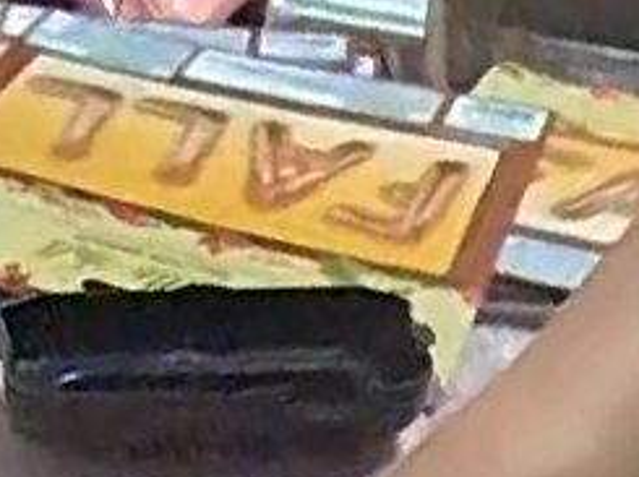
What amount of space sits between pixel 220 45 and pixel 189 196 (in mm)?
103

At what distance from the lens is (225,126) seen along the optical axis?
519 millimetres

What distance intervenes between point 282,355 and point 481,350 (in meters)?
0.067

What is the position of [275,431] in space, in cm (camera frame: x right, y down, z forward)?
(-1.1, 5.0, 40.0)

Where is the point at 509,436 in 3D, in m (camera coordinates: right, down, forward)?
(0.034, 0.035, 0.278)

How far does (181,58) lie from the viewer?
0.559 metres

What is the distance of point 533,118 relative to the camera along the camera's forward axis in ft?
1.772

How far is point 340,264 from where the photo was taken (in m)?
0.468

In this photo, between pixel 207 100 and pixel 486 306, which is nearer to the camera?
pixel 486 306

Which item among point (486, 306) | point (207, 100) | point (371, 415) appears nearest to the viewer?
point (371, 415)

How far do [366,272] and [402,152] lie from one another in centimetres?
6.8

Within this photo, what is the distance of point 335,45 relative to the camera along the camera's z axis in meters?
0.585

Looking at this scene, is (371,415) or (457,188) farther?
(457,188)

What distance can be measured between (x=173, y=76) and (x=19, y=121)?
68mm

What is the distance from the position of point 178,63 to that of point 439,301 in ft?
0.511

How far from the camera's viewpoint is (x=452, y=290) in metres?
0.456

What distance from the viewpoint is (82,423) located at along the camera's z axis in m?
0.392

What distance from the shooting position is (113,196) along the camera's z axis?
0.480 meters

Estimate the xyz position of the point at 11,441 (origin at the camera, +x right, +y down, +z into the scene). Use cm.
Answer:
(-7.7, 5.1, 38.3)

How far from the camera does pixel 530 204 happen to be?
505 mm

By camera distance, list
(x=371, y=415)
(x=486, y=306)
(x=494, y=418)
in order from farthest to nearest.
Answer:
(x=486, y=306) → (x=371, y=415) → (x=494, y=418)

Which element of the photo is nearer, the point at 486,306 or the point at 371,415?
the point at 371,415

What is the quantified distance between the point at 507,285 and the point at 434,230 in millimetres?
35
